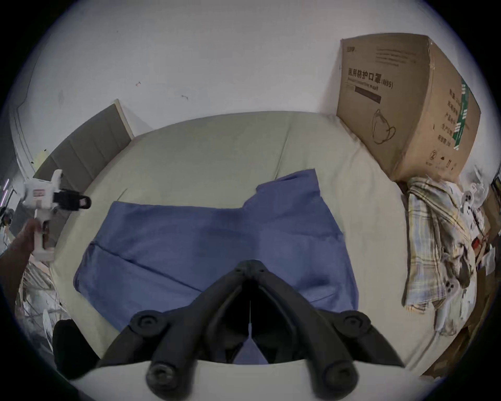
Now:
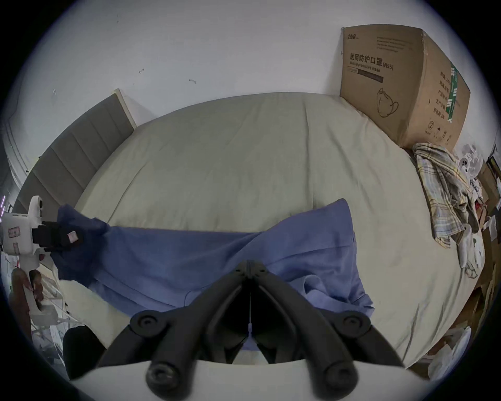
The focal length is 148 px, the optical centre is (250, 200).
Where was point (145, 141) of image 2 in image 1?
[135, 158]
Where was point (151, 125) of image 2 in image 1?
[145, 139]
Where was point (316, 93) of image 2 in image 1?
[310, 112]
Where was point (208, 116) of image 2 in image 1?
[192, 138]
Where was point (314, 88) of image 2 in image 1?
[308, 107]
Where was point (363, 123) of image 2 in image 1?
[351, 151]
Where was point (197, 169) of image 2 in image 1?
[162, 205]
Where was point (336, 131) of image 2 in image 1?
[312, 164]
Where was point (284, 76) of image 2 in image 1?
[276, 93]
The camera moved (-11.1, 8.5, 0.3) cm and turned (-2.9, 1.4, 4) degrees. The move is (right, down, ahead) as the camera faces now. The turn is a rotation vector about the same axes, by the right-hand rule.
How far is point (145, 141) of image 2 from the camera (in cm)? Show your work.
Same point in image 1: (135, 158)
Lens distortion: too large to triangulate
Depth ≈ 56.1 cm
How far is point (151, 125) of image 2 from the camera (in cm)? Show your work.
Same point in image 1: (145, 139)
Lens distortion: too large to triangulate
Depth ≈ 72.6 cm
